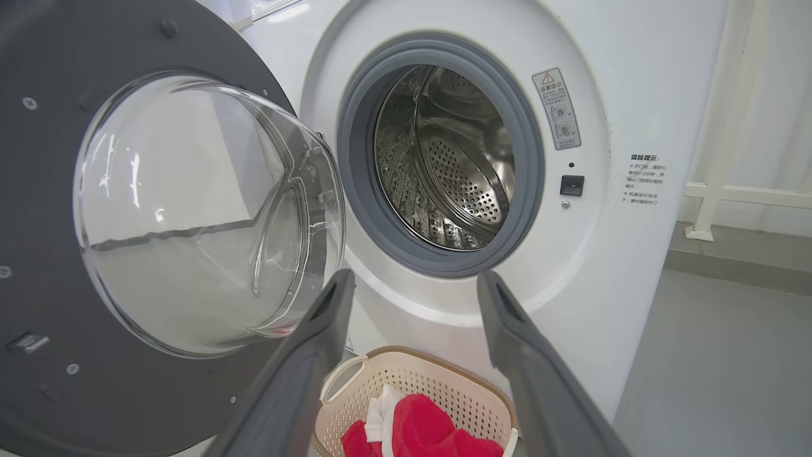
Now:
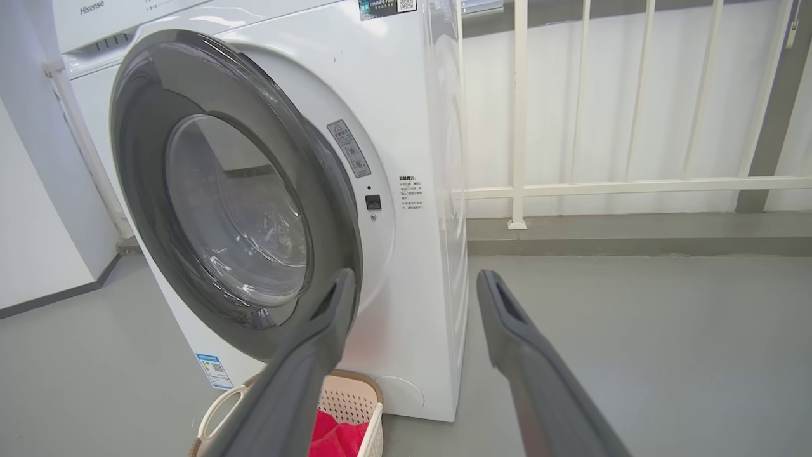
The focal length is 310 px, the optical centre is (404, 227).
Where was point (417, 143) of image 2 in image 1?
[678, 107]
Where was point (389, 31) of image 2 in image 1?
out of view
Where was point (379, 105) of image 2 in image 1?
[629, 47]
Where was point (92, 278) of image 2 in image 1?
[249, 216]
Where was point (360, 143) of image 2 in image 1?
[576, 103]
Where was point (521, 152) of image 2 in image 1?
[731, 140]
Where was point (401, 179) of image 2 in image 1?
[634, 158]
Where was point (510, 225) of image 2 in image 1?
[689, 232]
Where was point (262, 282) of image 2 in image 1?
[404, 253]
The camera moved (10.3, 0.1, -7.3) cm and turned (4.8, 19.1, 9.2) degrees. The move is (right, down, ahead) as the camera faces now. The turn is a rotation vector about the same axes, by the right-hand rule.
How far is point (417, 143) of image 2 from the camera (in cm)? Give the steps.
Match in image 1: (678, 107)
Lens distortion: too large to triangulate
Depth by eye ≈ 39.3 cm
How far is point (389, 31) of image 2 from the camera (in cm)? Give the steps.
Match in image 1: out of view, so can't triangulate
Depth by eye ≈ 34.9 cm
